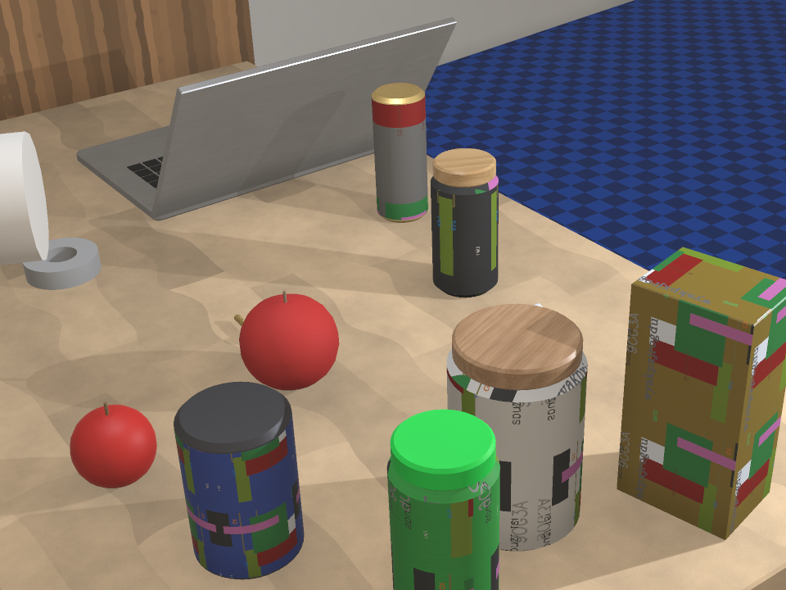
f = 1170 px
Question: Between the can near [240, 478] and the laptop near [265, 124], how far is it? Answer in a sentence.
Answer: The estimated distance from the can near [240, 478] to the laptop near [265, 124] is 21.6 inches.

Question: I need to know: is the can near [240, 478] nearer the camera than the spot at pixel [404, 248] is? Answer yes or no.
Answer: Yes.

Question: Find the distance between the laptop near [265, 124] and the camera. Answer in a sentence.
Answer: The camera is separated from the laptop near [265, 124] by 46.6 inches.

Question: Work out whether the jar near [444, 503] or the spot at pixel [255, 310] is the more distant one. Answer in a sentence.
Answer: For the jar near [444, 503] versus the spot at pixel [255, 310], the deeper object is the spot at pixel [255, 310].

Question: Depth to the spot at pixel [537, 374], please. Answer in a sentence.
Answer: By my estimate, the spot at pixel [537, 374] is 27.6 inches from the camera.

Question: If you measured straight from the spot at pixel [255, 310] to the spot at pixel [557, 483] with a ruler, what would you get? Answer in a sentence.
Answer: The real-world distance between the spot at pixel [255, 310] and the spot at pixel [557, 483] is approximately 11.8 inches.

